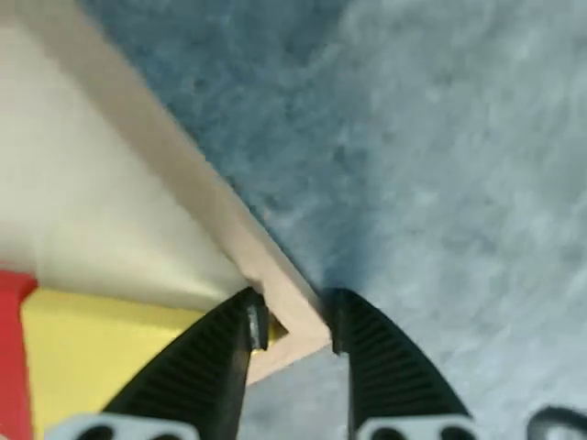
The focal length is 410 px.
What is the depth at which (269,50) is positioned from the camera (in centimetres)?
9.4

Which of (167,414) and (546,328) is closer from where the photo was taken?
(167,414)

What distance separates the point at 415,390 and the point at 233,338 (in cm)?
4.3

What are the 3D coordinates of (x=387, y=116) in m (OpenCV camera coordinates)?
(0.020, -0.025, 0.099)

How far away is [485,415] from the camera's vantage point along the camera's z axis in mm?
136

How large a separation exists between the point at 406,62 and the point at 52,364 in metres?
0.13

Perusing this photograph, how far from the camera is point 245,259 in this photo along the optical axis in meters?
0.12

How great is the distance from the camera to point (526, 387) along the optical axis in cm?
13.1

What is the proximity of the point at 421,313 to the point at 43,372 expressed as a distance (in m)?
0.12

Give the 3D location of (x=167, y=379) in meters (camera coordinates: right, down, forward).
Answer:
(-0.028, 0.033, 0.085)

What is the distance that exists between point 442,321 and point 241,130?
7.9 centimetres

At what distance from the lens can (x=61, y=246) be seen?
0.12 metres

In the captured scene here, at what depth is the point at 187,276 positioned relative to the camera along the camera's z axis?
12.1cm

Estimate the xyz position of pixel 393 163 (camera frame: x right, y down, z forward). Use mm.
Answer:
(23, -14, 104)

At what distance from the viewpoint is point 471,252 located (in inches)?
4.45

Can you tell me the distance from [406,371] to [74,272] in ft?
0.32

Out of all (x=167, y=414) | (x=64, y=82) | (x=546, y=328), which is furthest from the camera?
(x=546, y=328)

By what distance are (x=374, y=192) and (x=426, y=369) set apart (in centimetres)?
4.4

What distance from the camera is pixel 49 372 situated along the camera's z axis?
5.13 inches

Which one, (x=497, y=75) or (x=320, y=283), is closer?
(x=497, y=75)

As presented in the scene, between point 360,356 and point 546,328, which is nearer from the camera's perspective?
point 360,356

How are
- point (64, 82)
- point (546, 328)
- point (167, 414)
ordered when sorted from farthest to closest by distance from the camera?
point (546, 328) > point (64, 82) > point (167, 414)

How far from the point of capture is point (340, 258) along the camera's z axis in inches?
4.53
